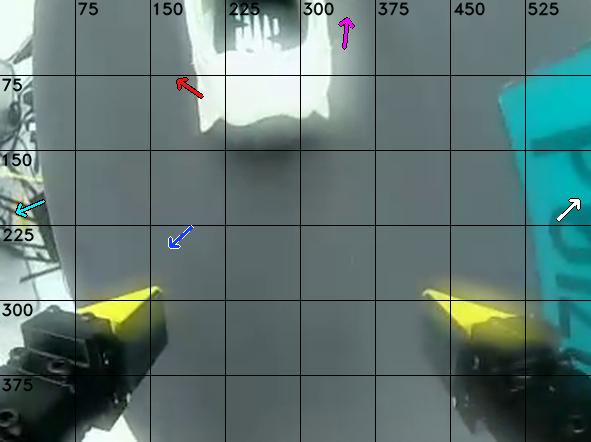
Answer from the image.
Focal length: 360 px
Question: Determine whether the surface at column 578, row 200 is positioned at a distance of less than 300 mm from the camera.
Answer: Yes.

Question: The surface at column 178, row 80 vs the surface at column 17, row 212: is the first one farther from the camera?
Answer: No.

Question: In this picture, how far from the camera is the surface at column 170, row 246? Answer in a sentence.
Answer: The surface at column 170, row 246 sits 251 mm from the camera.

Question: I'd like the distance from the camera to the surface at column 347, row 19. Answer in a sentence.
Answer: Relative to the camera, the surface at column 347, row 19 sits at a depth of 254 mm.

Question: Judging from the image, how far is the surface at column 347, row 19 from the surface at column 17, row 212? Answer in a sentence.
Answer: As the crow flies, the surface at column 347, row 19 to the surface at column 17, row 212 is 1027 mm.

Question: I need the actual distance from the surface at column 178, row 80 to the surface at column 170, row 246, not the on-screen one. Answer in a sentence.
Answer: Measured in 3D, the distance from the surface at column 178, row 80 to the surface at column 170, row 246 is 125 mm.

